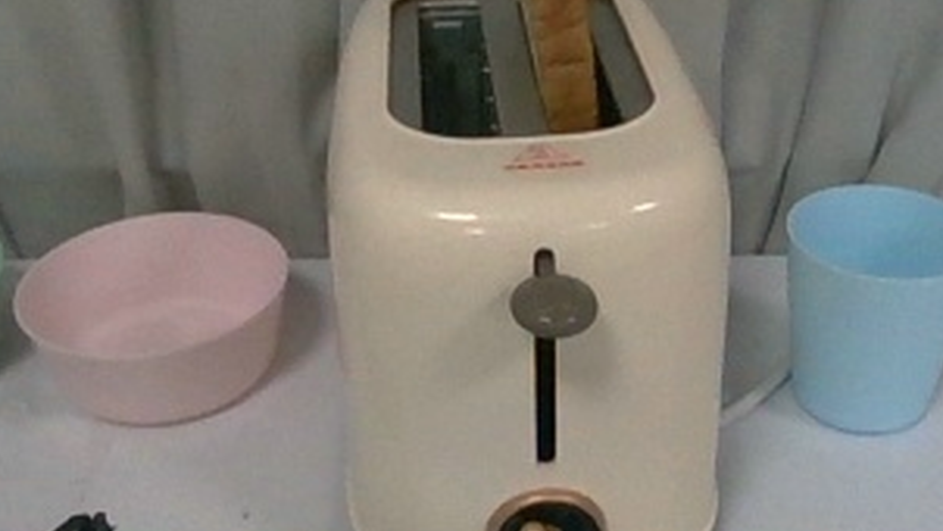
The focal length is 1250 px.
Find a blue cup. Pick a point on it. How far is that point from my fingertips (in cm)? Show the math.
Where the fingertips would meet: at (567, 522), depth ≈ 10.0 cm
Blue cup: at (882, 351), depth ≈ 48.9 cm
Ahead = object depth - fingertip depth = 48.9 - 10.0 = 38.9 cm
Right of the fingertips ≈ 15.5 cm
Down from the fingertips ≈ 2.0 cm
Distance = √(ahead² + right² + down²) = √(38.9² + 15.5² + 2.0²) = 41.9 cm
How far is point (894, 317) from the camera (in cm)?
47.7
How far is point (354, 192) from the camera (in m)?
0.382
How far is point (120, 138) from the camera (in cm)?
59.4
